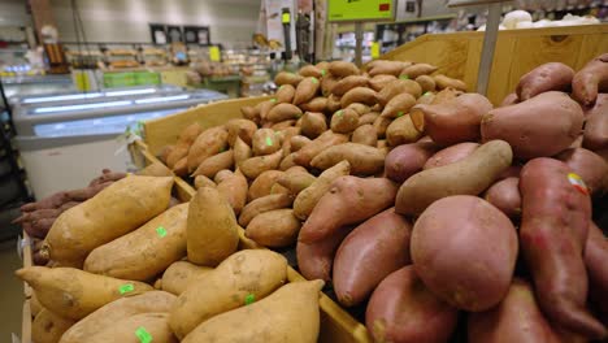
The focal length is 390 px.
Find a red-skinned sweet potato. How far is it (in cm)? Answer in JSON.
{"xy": [464, 247], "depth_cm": 33.4}
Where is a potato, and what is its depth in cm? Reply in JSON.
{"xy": [76, 289], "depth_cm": 54.0}
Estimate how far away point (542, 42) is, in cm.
75.4
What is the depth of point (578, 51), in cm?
71.1
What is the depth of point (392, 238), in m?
0.445
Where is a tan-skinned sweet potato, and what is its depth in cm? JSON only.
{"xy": [455, 178], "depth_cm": 40.3}
